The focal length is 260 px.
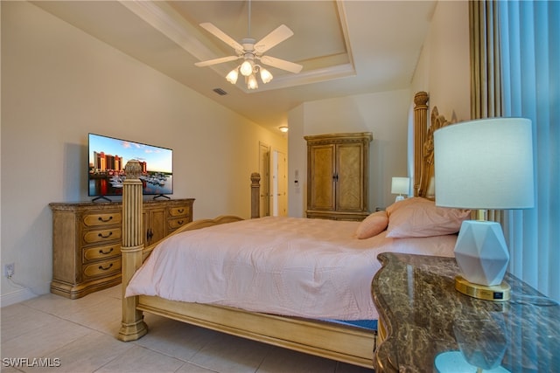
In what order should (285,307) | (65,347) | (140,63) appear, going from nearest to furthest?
(285,307), (65,347), (140,63)

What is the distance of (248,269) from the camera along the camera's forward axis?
151 cm

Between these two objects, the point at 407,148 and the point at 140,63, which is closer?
the point at 140,63

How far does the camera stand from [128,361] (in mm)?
1623

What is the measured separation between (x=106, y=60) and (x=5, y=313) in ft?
9.12

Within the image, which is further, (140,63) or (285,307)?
(140,63)

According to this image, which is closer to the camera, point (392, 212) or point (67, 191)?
point (392, 212)

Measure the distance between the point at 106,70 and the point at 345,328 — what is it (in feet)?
12.2

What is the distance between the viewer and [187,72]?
389 centimetres

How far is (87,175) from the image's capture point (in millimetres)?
2953

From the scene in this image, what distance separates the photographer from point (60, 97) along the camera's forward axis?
2.73 m

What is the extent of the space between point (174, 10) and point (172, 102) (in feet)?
4.92

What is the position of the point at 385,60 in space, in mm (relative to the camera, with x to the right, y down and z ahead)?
(1401, -1675, 3447)

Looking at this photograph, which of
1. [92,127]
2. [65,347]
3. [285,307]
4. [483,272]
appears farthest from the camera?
[92,127]

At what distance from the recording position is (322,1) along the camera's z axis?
273cm

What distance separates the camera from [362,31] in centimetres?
282

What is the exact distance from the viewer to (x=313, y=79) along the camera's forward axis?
13.6 ft

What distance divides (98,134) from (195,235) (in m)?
2.21

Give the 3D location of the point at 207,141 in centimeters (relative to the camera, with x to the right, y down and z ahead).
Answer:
(-138, -85, 494)

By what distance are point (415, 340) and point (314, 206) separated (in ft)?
13.0

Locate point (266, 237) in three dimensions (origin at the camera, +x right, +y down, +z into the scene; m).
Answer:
(-0.09, 0.35, 1.80)

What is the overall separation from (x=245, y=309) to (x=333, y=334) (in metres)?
0.51

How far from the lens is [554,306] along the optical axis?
2.35 feet
